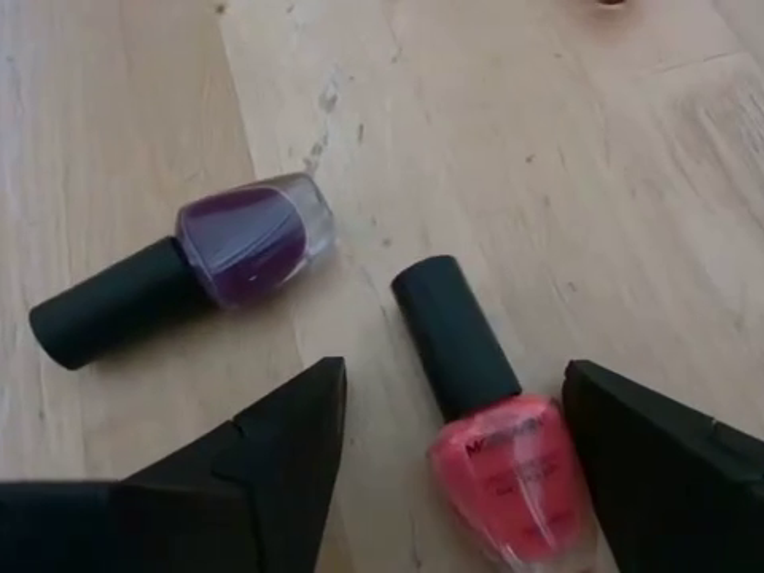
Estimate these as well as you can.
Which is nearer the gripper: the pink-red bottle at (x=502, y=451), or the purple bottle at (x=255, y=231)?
pink-red bottle

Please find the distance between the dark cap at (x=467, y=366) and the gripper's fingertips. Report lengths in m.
0.021

